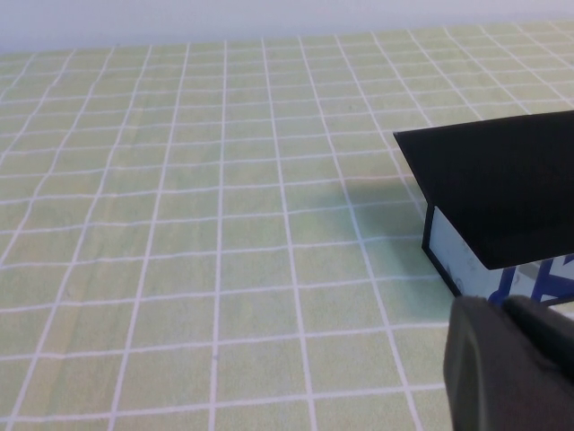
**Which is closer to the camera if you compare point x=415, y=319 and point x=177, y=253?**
Point x=415, y=319

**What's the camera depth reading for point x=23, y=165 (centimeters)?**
Approx. 47.4 cm

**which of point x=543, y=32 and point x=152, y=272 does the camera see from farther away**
Point x=543, y=32

